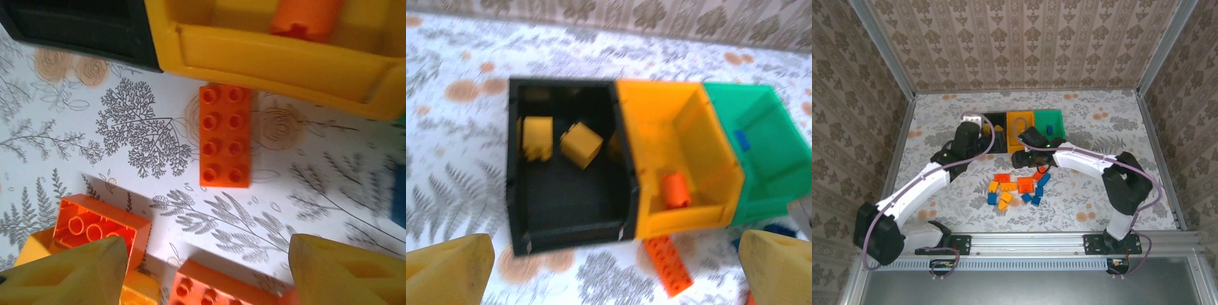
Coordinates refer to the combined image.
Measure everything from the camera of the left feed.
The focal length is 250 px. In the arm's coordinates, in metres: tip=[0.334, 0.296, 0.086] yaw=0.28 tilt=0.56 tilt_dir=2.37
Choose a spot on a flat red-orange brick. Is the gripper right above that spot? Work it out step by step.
Flat red-orange brick: pixel (226, 135)
Spot straight below the gripper: (238, 211)
Error right in the image ≈ -0.005 m
Error up in the image ≈ 0.049 m
Image right, in the arm's axes = (cos(yaw), sin(yaw)) = (cos(0.28), sin(0.28)) = (0.961, 0.276)
Image up, in the arm's axes = (-sin(yaw), cos(yaw)) = (-0.276, 0.961)
Move = error right * image right + error up * image up = -0.005 * (0.961, 0.276) + 0.049 * (-0.276, 0.961) = (-0.018, 0.046) m
New position = tip + move = (0.334, 0.296) + (-0.018, 0.046) = (0.316, 0.342) m
Distance to move = sqrt((-0.018)^2 + 0.046^2) = 0.049 m
Lined up (within 0.02 m)? 0.049 >= 0.02, so no
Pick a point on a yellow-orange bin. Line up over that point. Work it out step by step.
Yellow-orange bin: pixel (272, 63)
Spot straight below the gripper: (238, 211)
Error right in the image ≈ 0.025 m
Error up in the image ≈ 0.077 m
Image right, in the arm's axes = (cos(yaw), sin(yaw)) = (cos(0.28), sin(0.28)) = (0.961, 0.276)
Image up, in the arm's axes = (-sin(yaw), cos(yaw)) = (-0.276, 0.961)
Move = error right * image right + error up * image up = 0.025 * (0.961, 0.276) + 0.077 * (-0.276, 0.961) = (0.003, 0.081) m
New position = tip + move = (0.334, 0.296) + (0.003, 0.081) = (0.337, 0.377) m
Distance to move = sqrt(0.003^2 + 0.081^2) = 0.081 m
Lined up already (within 0.02 m)? 0.081 >= 0.02, so no
